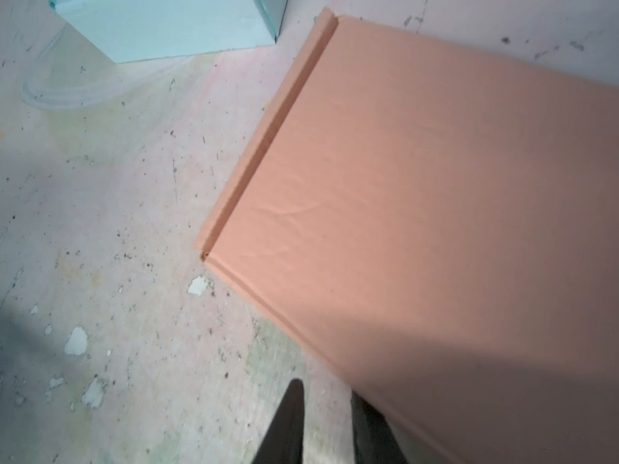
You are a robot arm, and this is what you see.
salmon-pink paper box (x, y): 448,200
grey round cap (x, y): Not in this picture.
